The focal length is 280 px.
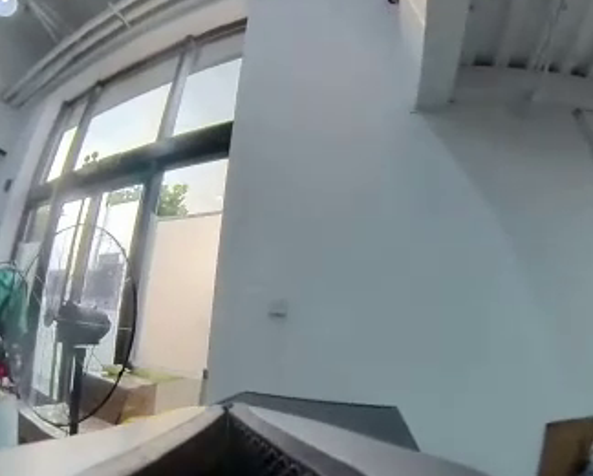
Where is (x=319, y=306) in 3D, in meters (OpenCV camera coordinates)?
(0.122, 0.344, 1.390)

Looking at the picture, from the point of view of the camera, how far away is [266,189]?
1.685 meters

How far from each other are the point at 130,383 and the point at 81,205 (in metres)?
2.360

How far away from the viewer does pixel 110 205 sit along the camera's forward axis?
8.265 feet

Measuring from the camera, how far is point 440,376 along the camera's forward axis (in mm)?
1170

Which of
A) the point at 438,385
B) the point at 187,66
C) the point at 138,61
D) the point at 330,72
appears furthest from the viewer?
the point at 138,61

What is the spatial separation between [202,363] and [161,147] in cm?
204.2

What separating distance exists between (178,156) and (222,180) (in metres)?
0.557

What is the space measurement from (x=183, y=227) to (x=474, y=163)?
6.849 ft

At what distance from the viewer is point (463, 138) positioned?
1543 millimetres

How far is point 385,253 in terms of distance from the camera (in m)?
1.417

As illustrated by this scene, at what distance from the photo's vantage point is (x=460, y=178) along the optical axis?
4.823ft

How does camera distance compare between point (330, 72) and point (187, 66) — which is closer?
point (330, 72)

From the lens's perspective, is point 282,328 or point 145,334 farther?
point 145,334

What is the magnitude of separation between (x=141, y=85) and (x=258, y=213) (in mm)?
3092

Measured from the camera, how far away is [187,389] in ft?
5.419

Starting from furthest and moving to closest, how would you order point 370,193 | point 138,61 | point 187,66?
point 138,61, point 187,66, point 370,193

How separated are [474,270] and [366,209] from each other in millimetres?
621

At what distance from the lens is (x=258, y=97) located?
77.59 inches

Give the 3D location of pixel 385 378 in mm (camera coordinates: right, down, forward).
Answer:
(439, 641, 1214)

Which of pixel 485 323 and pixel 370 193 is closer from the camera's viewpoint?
pixel 485 323

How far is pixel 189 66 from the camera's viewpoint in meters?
3.004

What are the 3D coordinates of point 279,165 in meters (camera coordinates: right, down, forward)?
(-0.100, -0.450, 1.723)
